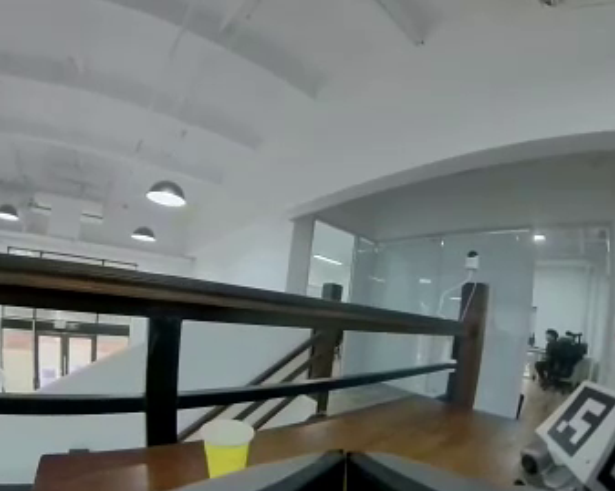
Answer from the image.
- In three-dimensional space, how far apart are the spot at pixel (506, 128) and the spot at pixel (161, 196) (feet)? Digits only.
= 12.4
- How far off is the spot at pixel (263, 247) from whoever took this picture (feet)? Digits only.
= 13.8
- Need depth of the spot at pixel (221, 134) from the camera. Measure in feet. Digits only.
= 14.0
- Guess how far the spot at pixel (97, 340) is from the lens. Measure in feet. Digits only.
= 18.8
- Checking: how far is the spot at pixel (161, 196) from my camera right now (feet)? Digits only.
= 11.8
